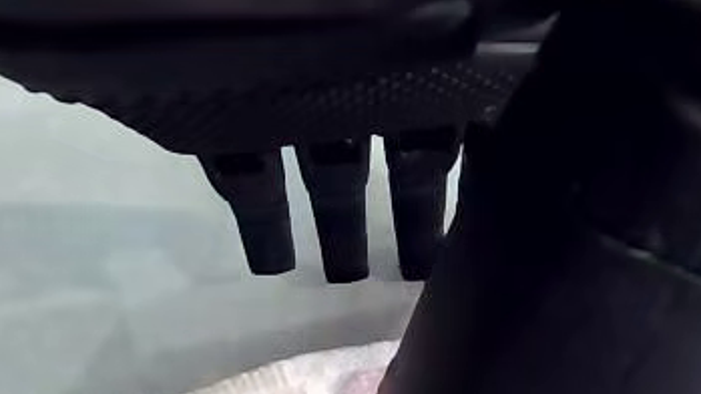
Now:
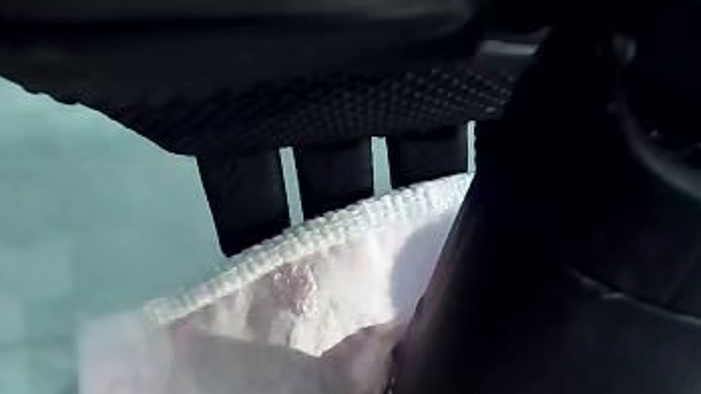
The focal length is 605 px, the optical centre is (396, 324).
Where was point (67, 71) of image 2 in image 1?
on the gripper
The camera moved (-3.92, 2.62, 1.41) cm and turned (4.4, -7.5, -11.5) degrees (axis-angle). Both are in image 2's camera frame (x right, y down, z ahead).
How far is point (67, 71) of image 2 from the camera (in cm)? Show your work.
Match in image 1: it moves with the camera, so can't triangulate
Estimated depth ≈ 6.2 cm
